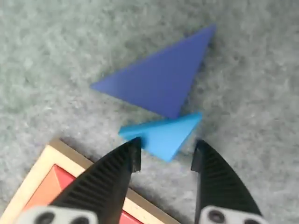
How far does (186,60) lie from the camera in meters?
0.10

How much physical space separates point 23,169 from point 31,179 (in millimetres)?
11

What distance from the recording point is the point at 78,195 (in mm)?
83

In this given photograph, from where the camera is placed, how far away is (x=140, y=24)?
103 millimetres

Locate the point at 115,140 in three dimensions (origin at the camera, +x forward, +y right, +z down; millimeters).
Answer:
(127, -23, 17)

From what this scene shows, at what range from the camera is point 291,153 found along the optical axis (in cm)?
12.0

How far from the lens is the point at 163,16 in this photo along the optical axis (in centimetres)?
10.1

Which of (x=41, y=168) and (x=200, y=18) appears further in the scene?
(x=41, y=168)

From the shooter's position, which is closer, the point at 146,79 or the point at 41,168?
the point at 146,79

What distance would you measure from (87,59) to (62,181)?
7.8cm

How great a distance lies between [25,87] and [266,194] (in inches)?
6.20

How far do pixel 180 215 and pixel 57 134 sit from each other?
9.8 cm

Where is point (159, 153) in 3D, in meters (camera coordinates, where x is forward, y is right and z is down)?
(0.125, 0.004, 0.025)

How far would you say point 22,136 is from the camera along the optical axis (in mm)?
133

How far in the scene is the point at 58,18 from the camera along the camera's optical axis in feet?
0.34

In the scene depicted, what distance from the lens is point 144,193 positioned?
143 mm

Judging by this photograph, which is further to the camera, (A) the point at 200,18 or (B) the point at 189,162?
(B) the point at 189,162
